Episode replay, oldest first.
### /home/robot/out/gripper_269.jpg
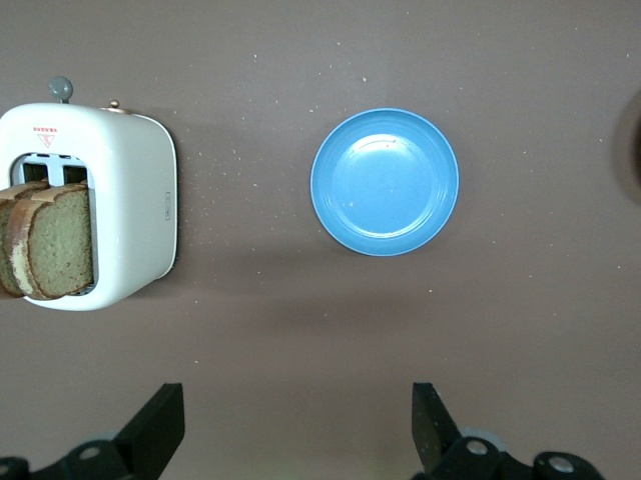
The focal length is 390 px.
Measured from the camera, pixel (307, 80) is 20.5 inches away.
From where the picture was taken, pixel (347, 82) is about 20.4 inches away.
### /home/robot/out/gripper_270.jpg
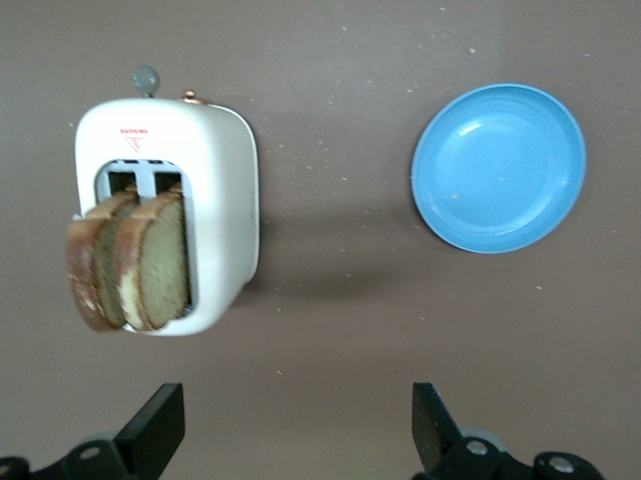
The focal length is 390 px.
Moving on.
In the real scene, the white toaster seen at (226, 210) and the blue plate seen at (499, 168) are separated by 13.0 inches, point to point.
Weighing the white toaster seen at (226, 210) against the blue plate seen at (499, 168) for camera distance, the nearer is the white toaster.
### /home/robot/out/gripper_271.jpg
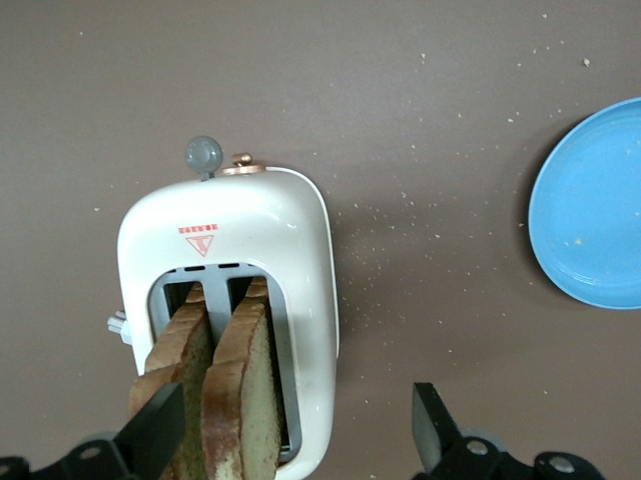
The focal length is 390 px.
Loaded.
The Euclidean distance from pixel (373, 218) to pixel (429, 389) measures 10.3 inches.
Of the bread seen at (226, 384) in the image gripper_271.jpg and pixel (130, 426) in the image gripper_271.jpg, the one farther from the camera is the bread seen at (226, 384) in the image gripper_271.jpg.
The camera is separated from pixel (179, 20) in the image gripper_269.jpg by 20.0 inches.
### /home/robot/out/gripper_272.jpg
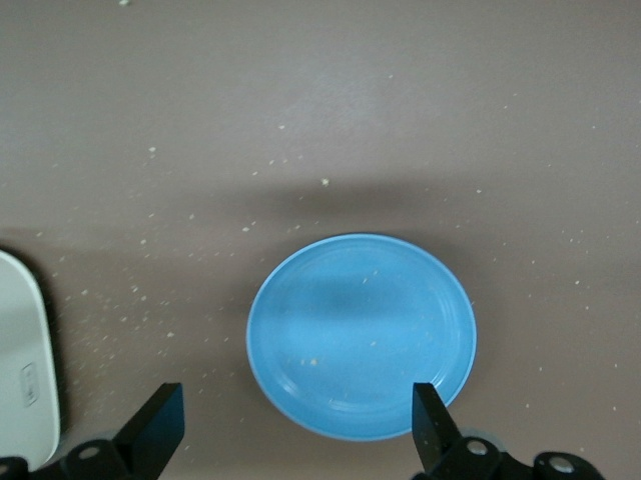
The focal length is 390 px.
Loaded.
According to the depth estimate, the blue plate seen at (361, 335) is 14.0 inches from the camera.
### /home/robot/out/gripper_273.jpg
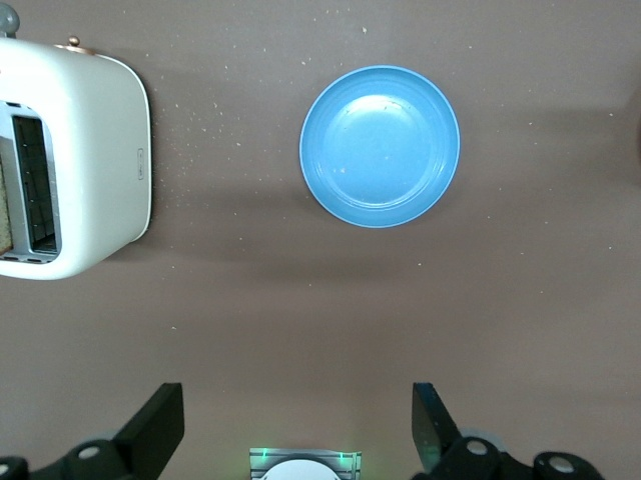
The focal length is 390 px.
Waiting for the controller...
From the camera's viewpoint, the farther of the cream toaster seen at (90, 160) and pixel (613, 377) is pixel (613, 377).
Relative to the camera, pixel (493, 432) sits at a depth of 26.2 inches.
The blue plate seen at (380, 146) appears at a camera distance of 19.6 inches.
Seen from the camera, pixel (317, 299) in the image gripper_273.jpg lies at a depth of 22.7 inches.
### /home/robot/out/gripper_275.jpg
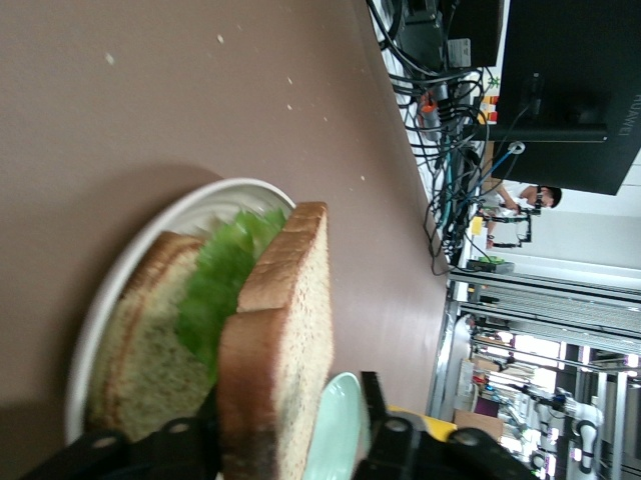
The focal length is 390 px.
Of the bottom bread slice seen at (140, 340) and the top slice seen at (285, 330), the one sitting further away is the bottom bread slice.
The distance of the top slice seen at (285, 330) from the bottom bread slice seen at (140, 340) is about 3.3 inches.
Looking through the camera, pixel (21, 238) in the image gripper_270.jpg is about 20.8 inches away.
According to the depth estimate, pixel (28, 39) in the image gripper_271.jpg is 14.4 inches from the camera.
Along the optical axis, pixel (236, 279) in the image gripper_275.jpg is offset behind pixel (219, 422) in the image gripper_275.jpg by 3.5 inches.
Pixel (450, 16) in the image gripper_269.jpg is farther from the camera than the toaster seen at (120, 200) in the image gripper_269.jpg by 3.5 inches.
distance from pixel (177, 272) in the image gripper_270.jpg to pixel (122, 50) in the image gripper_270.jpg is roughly 11.7 inches
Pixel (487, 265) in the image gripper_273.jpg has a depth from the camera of 22.1 inches.
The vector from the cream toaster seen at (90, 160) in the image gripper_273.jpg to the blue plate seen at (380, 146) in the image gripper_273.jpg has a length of 12.8 inches.
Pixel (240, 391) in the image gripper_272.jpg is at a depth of 15.1 inches.
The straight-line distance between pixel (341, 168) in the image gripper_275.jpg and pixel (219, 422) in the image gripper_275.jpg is 12.6 inches.
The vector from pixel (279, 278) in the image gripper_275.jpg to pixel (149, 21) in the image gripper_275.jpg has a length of 5.5 inches.
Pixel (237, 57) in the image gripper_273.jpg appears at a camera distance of 18.4 inches.
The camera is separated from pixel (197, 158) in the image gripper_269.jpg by 21.5 inches.
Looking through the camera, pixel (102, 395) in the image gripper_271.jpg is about 17.5 inches away.
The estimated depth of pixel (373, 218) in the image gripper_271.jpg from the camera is 15.4 inches.
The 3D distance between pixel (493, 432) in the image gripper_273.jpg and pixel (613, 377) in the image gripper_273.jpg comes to 8.4 inches.
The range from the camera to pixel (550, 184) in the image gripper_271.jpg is 14.4 inches.
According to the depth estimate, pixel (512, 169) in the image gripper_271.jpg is 14.8 inches from the camera.
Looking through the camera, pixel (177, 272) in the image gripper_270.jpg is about 13.8 inches away.
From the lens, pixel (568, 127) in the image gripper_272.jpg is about 12.4 inches away.
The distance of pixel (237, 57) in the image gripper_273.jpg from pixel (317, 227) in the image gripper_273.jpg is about 9.3 inches.
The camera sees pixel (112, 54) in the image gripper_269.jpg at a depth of 20.4 inches.
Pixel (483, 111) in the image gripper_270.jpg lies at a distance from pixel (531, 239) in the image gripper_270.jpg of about 6.6 inches.
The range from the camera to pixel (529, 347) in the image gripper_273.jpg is 23.9 inches.
